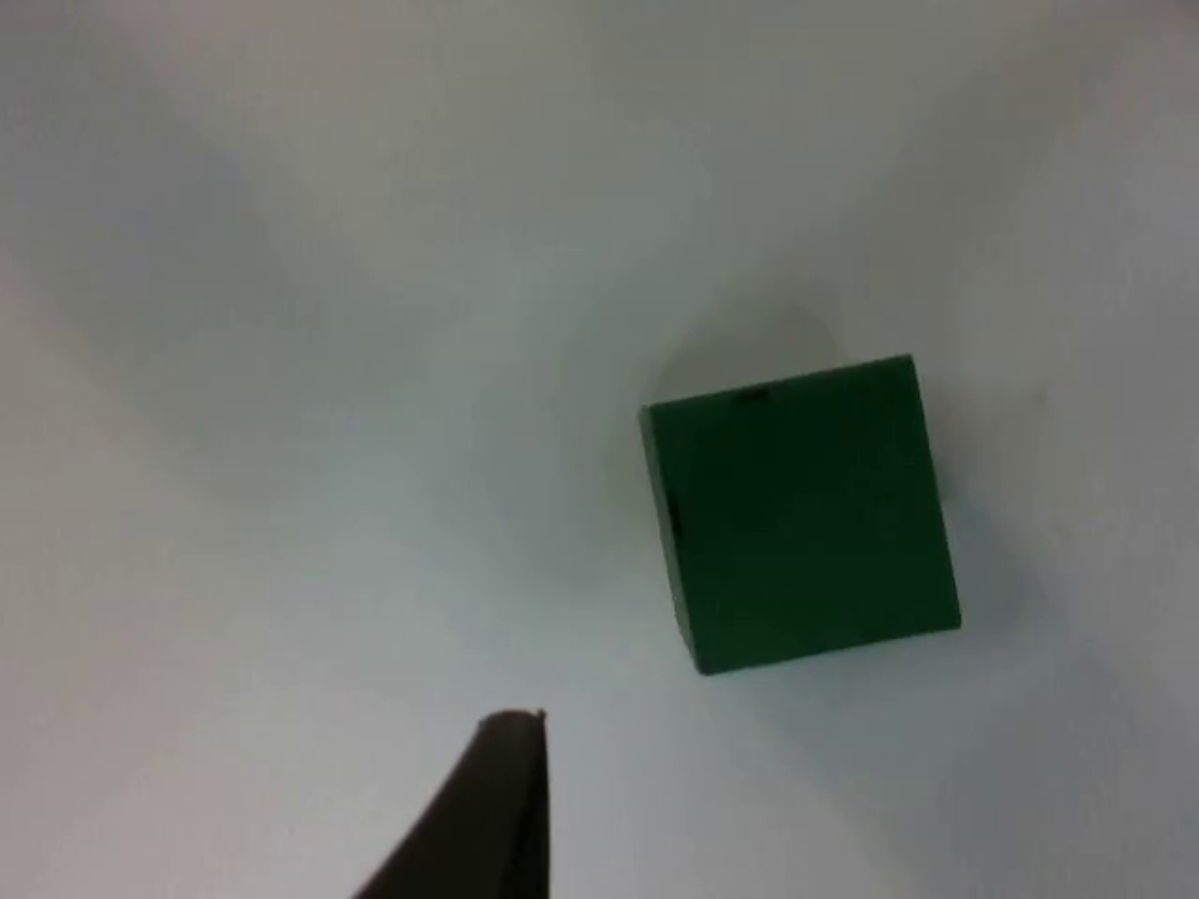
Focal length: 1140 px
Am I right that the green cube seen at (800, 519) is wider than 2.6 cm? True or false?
True
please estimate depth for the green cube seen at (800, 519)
Somewhere near 0.207 m.
